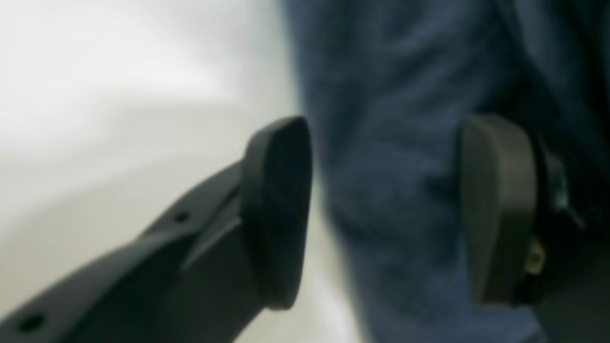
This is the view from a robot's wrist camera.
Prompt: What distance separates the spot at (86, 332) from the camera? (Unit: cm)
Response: 6.3 cm

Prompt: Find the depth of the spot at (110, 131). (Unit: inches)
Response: 5.7 in

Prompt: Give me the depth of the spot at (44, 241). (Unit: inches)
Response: 5.8 in

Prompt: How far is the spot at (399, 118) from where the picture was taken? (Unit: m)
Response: 0.122 m

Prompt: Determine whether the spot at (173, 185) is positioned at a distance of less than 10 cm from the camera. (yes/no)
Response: no

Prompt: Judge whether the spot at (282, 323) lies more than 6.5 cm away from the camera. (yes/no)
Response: yes

